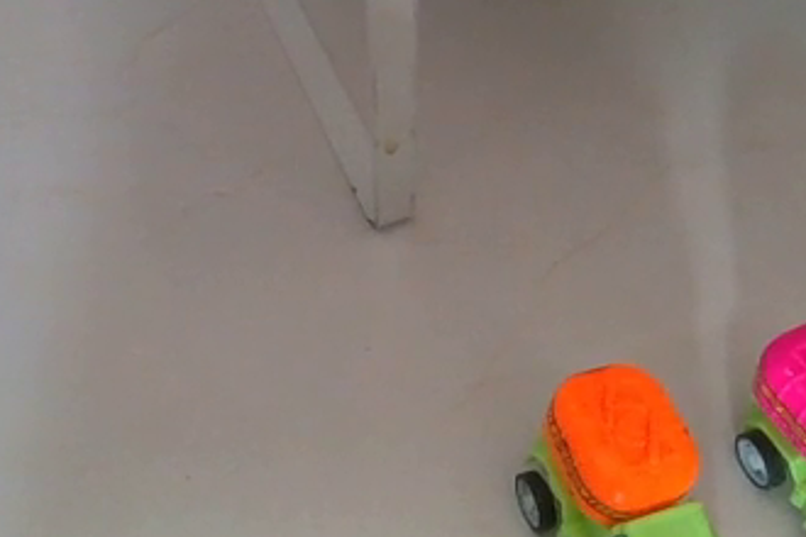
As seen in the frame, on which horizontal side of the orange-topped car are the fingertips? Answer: left
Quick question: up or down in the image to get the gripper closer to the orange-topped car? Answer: down
